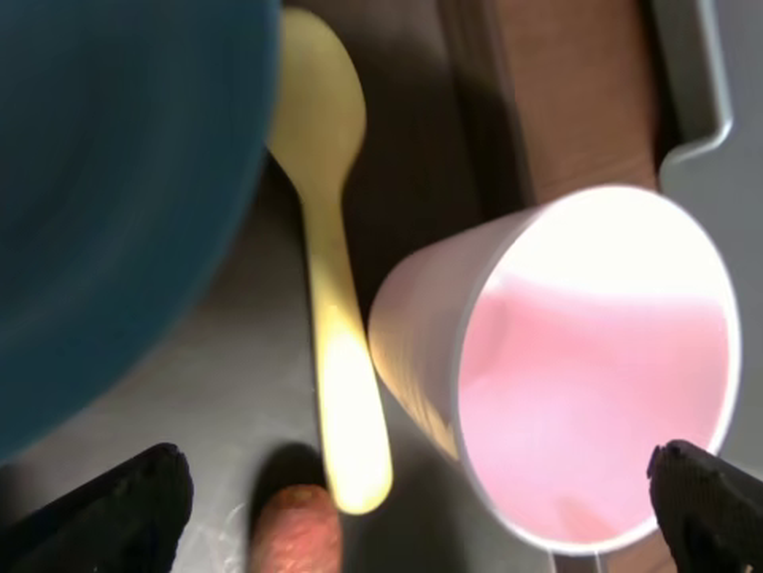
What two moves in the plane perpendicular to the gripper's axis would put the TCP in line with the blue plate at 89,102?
Shift 8.6 centimeters left and 5.6 centimeters up.
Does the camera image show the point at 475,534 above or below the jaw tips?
The point at 475,534 appears below the jaw tips in the camera image.
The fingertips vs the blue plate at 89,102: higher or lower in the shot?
In the shot, the fingertips appear lower than the blue plate at 89,102.
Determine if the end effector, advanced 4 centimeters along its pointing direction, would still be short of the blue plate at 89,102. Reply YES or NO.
YES
